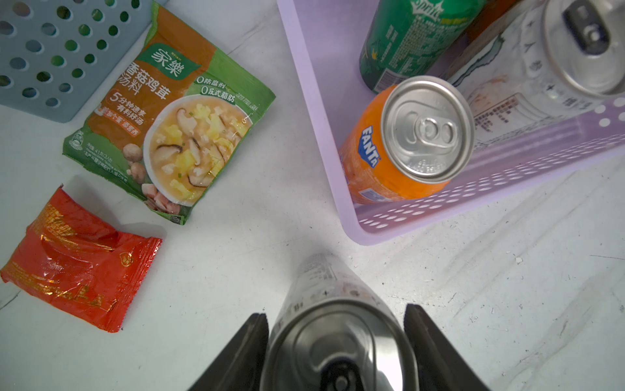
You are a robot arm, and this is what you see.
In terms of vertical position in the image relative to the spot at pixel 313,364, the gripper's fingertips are further up.
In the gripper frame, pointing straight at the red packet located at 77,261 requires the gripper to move down.
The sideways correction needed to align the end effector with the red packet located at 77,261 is 197 millimetres left.
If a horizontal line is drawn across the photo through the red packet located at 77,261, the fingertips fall below it.
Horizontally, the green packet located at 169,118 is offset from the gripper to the left.
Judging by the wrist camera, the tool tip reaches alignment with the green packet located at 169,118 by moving up.
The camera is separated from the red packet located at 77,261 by 175 millimetres.
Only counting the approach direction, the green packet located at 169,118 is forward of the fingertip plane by 143 millimetres.
